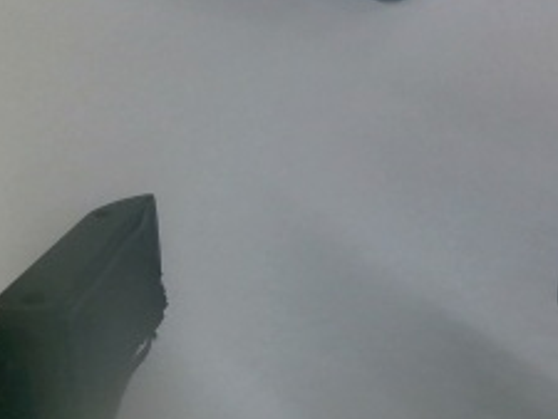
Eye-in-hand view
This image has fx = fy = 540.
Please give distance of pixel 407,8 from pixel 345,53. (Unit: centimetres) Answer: 3.3 cm
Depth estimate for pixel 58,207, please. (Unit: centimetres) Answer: 18.1 cm
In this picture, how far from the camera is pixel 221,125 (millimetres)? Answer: 188 mm
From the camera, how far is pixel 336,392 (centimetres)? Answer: 13.4 cm
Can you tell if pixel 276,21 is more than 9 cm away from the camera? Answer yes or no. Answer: yes
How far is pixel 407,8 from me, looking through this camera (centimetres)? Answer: 20.3 cm
